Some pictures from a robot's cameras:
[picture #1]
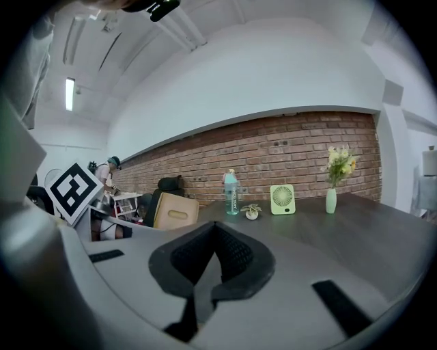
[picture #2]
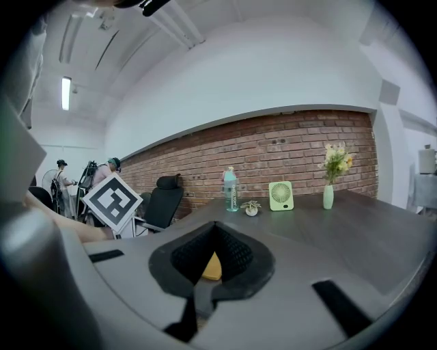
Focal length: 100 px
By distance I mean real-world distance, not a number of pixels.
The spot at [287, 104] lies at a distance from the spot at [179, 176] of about one thousand two hundred nine millimetres.
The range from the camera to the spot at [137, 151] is one thousand two hundred ninety-seven millimetres.
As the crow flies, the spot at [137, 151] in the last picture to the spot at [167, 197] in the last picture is nine hundred seventy-six millimetres.
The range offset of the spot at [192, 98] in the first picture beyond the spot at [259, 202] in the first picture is one hundred fifty-one millimetres.
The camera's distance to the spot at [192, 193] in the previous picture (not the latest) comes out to one thousand sixty-five millimetres.
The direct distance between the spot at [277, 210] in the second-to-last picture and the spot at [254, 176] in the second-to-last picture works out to three hundred sixty-one millimetres.
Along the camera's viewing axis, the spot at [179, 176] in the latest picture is one thousand one hundred twenty-eight millimetres out.
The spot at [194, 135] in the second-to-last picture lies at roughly one thousand forty-five millimetres from the camera.
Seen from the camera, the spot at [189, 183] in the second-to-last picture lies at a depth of one thousand eighty millimetres.
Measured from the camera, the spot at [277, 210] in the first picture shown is four hundred ninety-nine millimetres away.
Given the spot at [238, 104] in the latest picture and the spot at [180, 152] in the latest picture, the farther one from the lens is the spot at [180, 152] in the latest picture.
